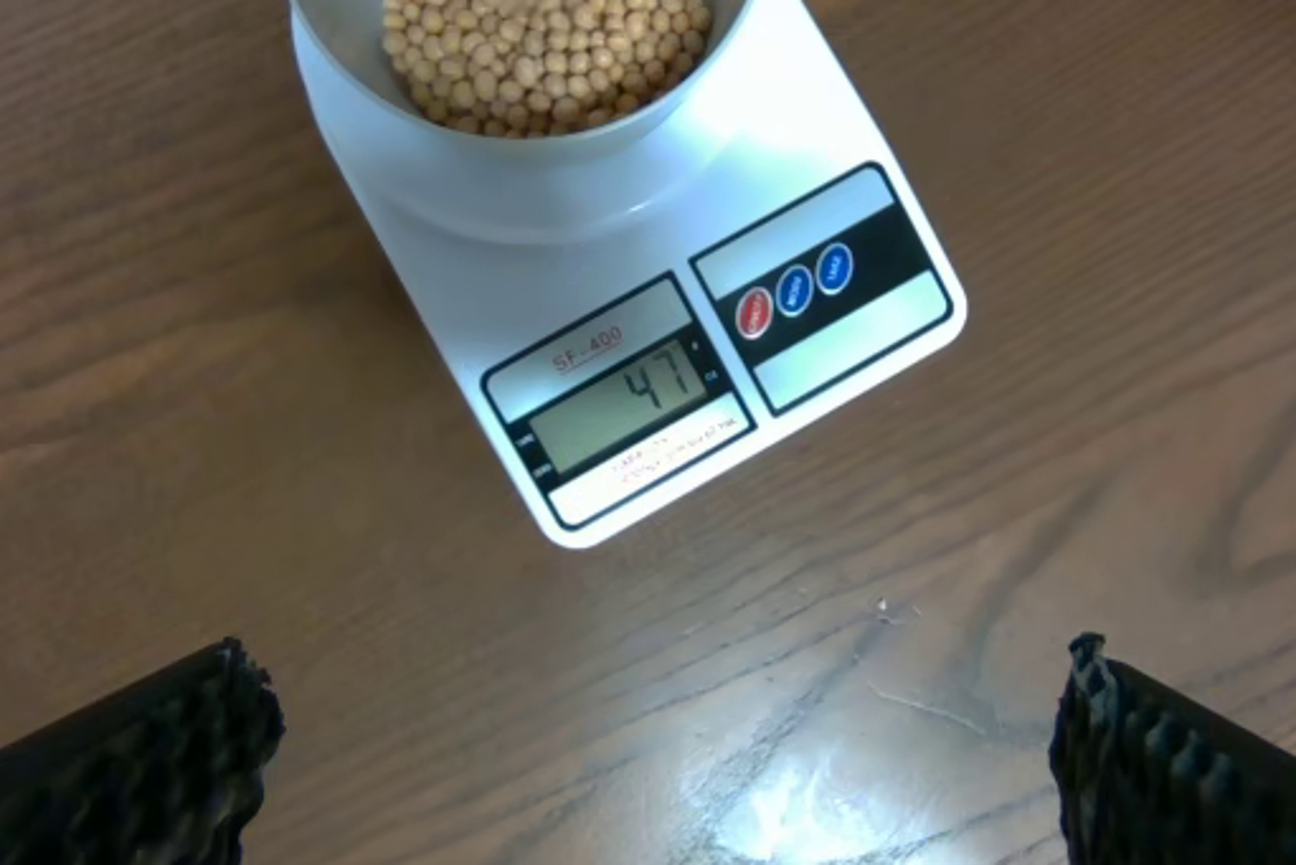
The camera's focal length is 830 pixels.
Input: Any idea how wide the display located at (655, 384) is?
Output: 1.8 cm
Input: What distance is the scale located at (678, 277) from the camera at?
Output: 25.1 cm
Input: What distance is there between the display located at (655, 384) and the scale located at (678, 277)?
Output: 3.3 cm
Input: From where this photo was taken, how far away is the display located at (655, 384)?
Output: 25.2 cm
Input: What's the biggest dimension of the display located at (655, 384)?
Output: 5.1 cm
